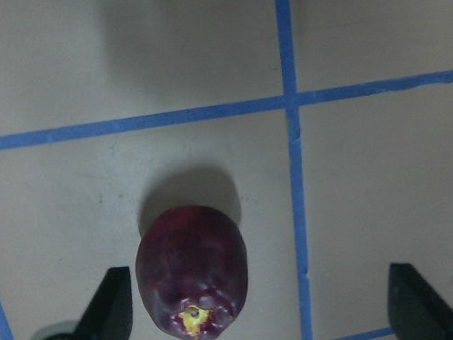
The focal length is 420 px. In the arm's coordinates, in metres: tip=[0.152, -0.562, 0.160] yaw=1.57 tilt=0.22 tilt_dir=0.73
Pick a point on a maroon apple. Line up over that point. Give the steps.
Maroon apple: pixel (190, 264)
Spot straight below the gripper: (212, 147)
Offset right in the picture ≈ -0.022 m
Offset up in the picture ≈ -0.053 m
Picture right, in the arm's axes = (cos(yaw), sin(yaw)) = (cos(1.57), sin(1.57)) = (0.001, 1.000)
Picture up, in the arm's axes = (-sin(yaw), cos(yaw)) = (-1.000, 0.001)
Move = offset right × picture right + offset up × picture up = -0.022 × (0.001, 1.000) + (-0.053) × (-1.000, 0.001) = (0.053, -0.022) m
Target = tip + move = (0.152, -0.562) + (0.053, -0.022) = (0.205, -0.584) m
Length of the move = √(0.053² + (-0.022)²) = 0.057 m
Lined up before moving (within 0.02 m)? 0.057 ≥ 0.02, so no
